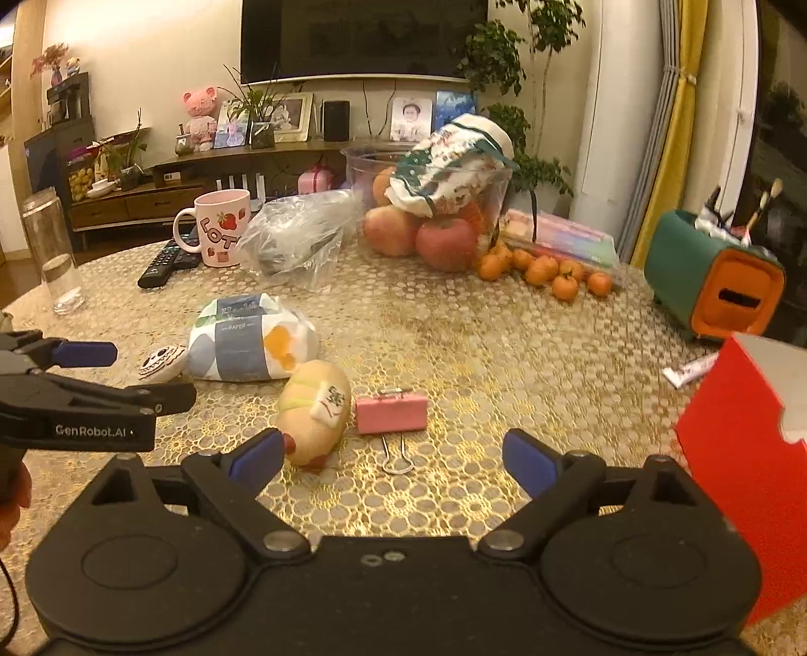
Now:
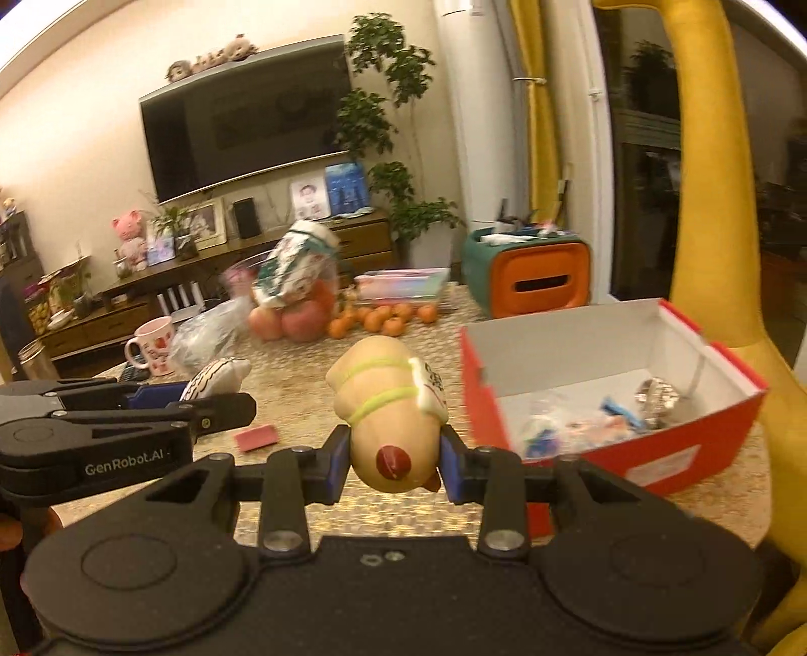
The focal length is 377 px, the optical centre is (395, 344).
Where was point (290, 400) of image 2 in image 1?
[433, 355]
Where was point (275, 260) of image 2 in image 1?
[424, 153]
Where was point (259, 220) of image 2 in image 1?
[350, 126]
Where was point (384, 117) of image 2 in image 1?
[516, 58]
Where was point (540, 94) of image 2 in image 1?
[689, 92]
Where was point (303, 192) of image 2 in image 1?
[405, 109]
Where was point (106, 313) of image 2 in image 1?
[153, 189]
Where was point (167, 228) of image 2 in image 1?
[244, 112]
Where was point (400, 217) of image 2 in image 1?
hidden
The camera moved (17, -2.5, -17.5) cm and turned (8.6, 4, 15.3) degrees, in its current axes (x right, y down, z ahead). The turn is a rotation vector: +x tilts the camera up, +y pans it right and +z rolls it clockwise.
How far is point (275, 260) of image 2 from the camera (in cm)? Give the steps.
Same point in image 1: (424, 153)
Lens distortion: too large to triangulate
Depth ≈ 65.9 cm
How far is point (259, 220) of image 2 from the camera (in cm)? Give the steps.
Same point in image 1: (350, 126)
Lens distortion: too large to triangulate
Depth ≈ 194.1 cm
